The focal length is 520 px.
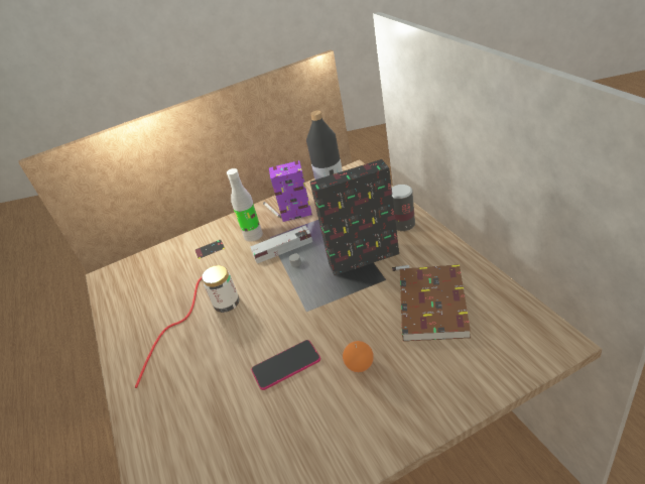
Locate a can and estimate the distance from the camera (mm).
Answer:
(403, 207), 1437 mm

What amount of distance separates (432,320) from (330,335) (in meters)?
0.243

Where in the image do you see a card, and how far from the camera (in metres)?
[210, 249], 1.595 metres

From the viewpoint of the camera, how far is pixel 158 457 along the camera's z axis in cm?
107.1

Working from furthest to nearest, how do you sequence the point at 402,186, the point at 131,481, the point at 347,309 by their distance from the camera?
the point at 402,186 → the point at 347,309 → the point at 131,481

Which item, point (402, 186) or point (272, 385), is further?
point (402, 186)

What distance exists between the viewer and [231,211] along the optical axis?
1837 mm

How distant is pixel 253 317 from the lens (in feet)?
4.384

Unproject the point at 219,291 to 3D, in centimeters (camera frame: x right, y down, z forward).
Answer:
(-26.0, 12.6, 131.6)

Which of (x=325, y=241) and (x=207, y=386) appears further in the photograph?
(x=325, y=241)

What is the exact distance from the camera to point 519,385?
3.441 ft

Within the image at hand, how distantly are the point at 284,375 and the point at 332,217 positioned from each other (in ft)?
1.294

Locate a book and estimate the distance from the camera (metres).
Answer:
(433, 304), 1.227 metres

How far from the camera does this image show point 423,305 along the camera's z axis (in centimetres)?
123.0

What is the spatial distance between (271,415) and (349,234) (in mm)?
484

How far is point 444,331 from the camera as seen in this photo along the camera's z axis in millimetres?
1158

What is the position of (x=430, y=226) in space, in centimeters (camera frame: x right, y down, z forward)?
(30.9, -4.5, 149.0)

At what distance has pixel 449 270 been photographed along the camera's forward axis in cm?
130.2

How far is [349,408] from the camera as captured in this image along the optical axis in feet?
3.537

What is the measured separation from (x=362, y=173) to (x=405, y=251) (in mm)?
288
